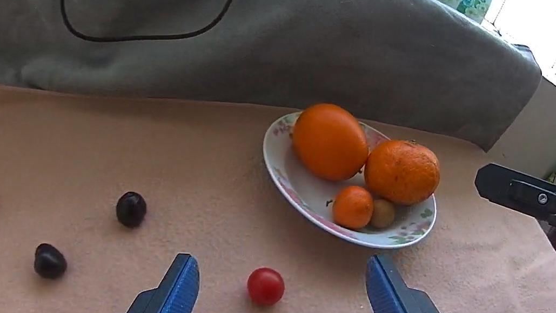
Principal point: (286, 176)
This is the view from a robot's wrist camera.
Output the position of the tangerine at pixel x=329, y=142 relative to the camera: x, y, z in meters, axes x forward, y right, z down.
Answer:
(0.287, 0.040, -0.027)
